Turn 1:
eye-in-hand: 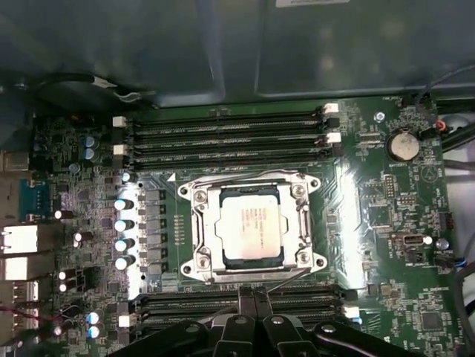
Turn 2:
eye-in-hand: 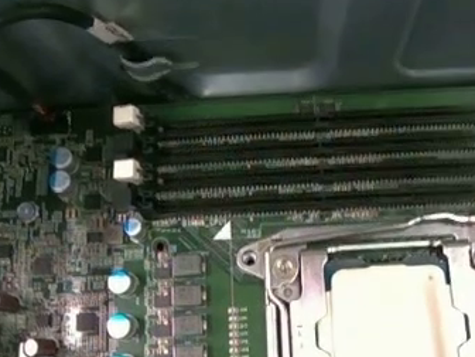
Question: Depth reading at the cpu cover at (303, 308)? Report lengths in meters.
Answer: 0.185 metres

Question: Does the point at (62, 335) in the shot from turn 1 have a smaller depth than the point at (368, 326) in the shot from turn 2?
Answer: No

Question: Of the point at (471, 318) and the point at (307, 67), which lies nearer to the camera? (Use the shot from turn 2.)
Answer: The point at (471, 318)

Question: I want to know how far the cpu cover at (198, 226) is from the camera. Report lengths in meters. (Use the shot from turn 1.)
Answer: 0.208 metres

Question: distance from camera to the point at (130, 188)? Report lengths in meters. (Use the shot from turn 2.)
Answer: 0.192 metres

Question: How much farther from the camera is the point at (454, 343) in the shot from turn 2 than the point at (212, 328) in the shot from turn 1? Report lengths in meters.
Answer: 0.070 metres

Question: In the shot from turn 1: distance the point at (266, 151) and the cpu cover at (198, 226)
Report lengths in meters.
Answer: 0.073 metres

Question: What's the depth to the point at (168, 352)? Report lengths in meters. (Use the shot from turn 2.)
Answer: 0.189 metres

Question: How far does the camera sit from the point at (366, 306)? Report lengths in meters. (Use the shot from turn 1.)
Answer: 0.204 metres

